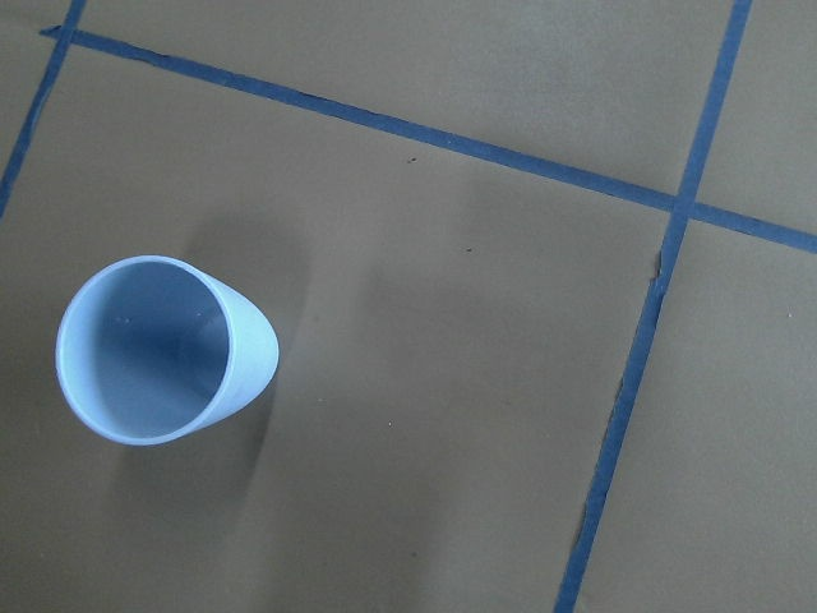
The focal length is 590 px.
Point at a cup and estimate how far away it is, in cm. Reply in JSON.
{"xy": [166, 351], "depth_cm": 32.8}
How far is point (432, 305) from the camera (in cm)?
34.2
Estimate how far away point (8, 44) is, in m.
0.379
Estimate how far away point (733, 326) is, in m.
0.329
